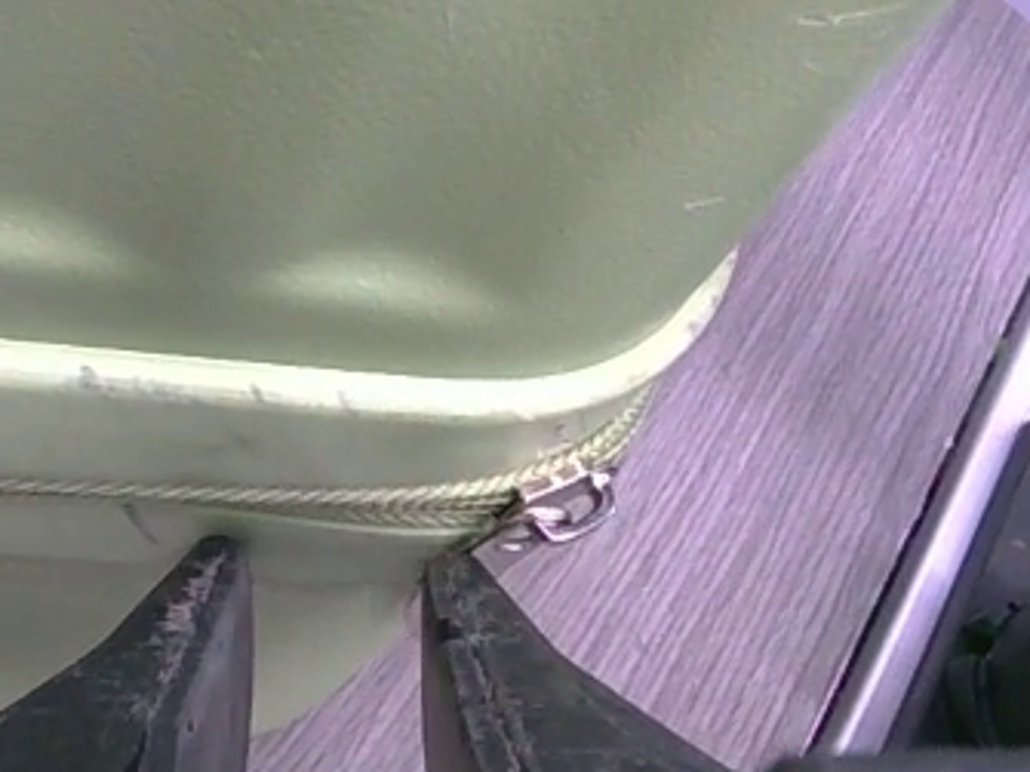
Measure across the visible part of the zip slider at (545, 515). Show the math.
True size ≈ 1.5 cm
Opposite edges: (481, 544), (614, 486)
Size in pixels = √((614 − 481)² + (544 − 486)²) = 145 px
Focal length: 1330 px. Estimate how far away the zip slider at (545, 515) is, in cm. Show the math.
Depth = focal length × true size ÷ size in pixels = 1330 × 1.5 ÷ 145 = 13.8 cm
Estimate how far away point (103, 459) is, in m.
0.11
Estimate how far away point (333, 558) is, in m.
0.14
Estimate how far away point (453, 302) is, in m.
0.11
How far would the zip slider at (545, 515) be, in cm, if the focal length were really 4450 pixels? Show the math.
Depth = focal length × true size ÷ size in pixels = 4450 × 1.5 ÷ 145 = 46.0 cm
